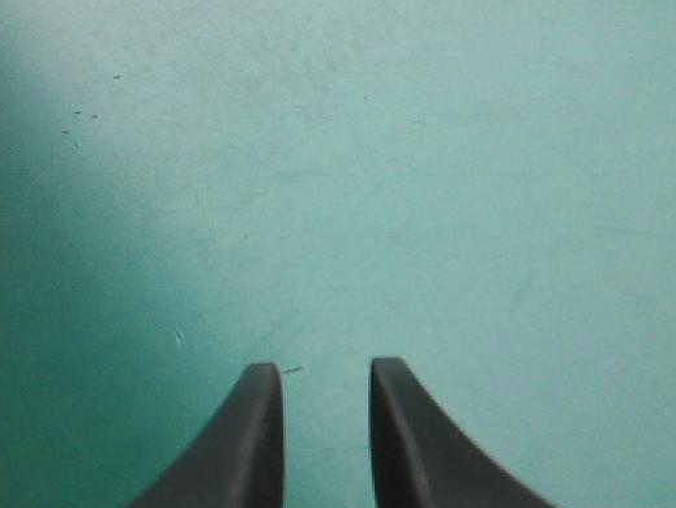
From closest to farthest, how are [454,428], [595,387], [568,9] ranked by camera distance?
[454,428] → [595,387] → [568,9]

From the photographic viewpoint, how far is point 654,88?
12.63 inches

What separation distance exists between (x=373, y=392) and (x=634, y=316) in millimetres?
197

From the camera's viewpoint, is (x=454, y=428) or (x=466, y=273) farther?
(x=466, y=273)

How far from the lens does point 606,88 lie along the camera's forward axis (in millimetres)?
323

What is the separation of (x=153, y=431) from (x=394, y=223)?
135mm

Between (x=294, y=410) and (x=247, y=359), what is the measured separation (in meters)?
0.029

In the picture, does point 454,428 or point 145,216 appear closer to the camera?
point 454,428

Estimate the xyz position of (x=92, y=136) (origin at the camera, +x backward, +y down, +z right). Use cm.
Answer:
(-33.3, -6.1, -12.8)

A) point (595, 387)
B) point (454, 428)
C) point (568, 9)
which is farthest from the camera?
point (568, 9)

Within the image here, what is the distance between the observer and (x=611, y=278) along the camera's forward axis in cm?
27.5

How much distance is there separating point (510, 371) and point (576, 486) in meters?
0.046

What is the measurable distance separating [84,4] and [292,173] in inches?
7.28

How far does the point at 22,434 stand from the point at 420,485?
23.1 centimetres

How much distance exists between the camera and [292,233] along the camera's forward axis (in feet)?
0.971

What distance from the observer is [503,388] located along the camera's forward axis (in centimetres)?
25.6

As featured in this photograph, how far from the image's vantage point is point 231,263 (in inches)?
11.44

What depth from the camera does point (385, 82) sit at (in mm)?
336

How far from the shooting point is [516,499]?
0.242 ft

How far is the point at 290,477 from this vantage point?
0.245 meters

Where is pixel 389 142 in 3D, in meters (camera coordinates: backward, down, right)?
(-0.317, -0.055, 0.025)

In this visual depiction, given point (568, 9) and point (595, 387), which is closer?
point (595, 387)

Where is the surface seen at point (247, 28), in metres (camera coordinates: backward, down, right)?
(-0.363, -0.128, -0.052)
